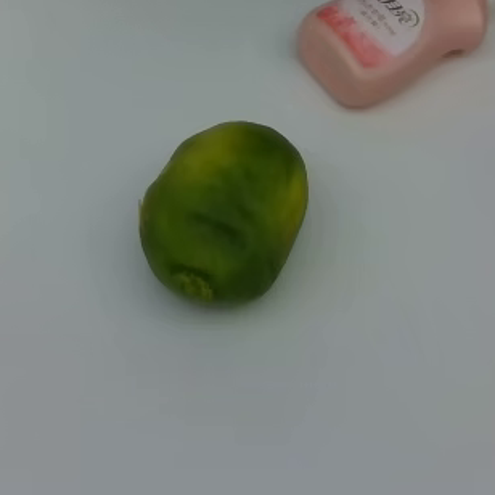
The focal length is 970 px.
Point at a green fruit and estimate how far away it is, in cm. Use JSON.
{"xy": [222, 209], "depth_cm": 35.8}
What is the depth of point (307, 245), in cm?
40.6
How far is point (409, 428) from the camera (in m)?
0.360
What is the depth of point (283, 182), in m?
0.369
